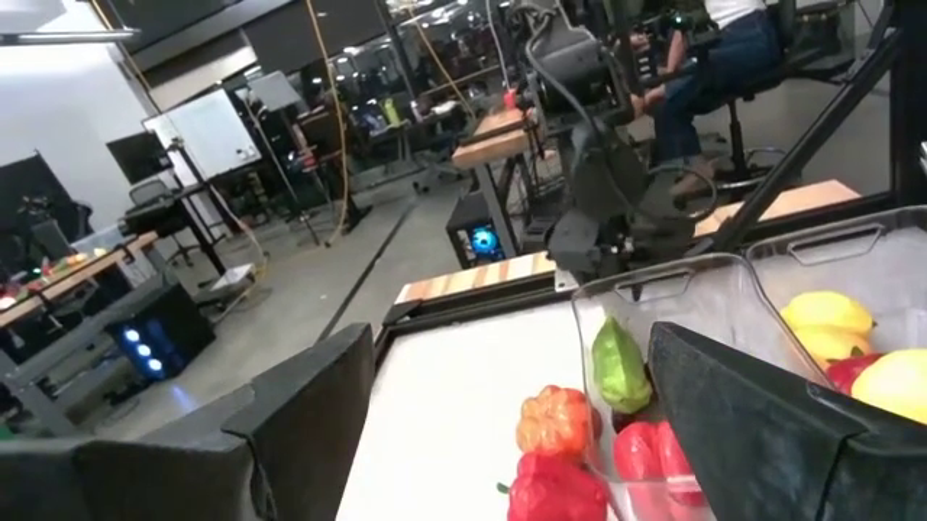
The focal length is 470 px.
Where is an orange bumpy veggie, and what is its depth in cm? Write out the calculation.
Position in the image: (555, 424)
Edge pixels: (522, 416), (592, 427)
Span in pixels = sqrt((592 - 522)^2 + (427 - 416)^2) = 71 px
Real span ≈ 6.4 cm
Depth = focal length * real span / span in pixels = 470 * 6.4 / 71 = 42.4 cm
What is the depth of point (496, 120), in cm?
220.9
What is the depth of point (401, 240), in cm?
380.1
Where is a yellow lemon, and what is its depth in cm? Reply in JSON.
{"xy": [819, 308], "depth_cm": 43.1}
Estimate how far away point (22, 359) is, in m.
2.585
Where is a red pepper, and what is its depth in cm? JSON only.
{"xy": [558, 492], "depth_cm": 35.0}
